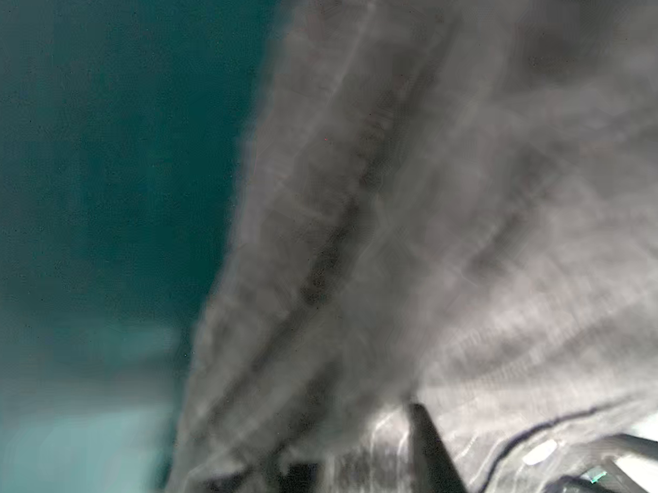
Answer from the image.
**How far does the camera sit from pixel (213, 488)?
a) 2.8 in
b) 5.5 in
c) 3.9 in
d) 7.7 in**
c) 3.9 in

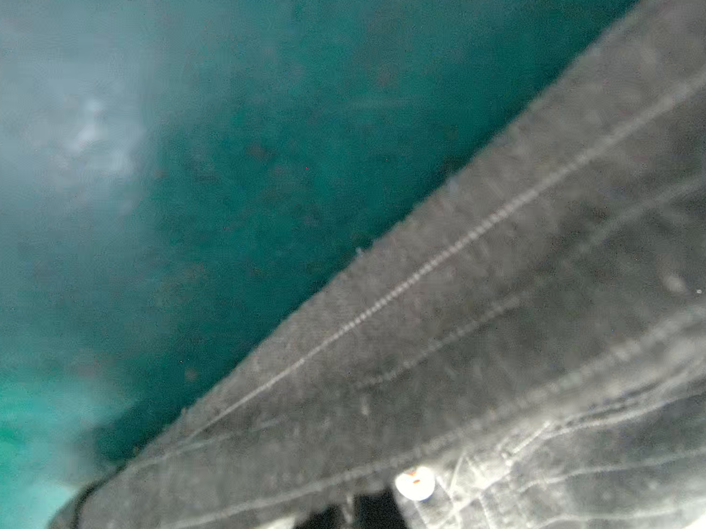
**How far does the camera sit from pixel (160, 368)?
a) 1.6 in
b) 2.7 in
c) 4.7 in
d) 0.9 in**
b) 2.7 in

